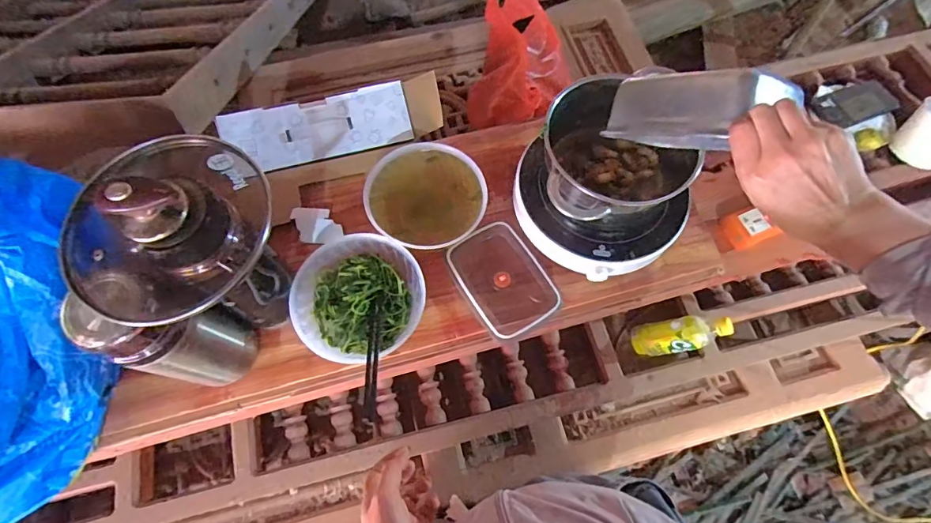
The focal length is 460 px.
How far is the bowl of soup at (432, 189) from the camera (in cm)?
74.0
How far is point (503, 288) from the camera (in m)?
0.711
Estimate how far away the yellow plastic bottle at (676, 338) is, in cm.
86.0
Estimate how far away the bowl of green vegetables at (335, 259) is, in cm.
67.0
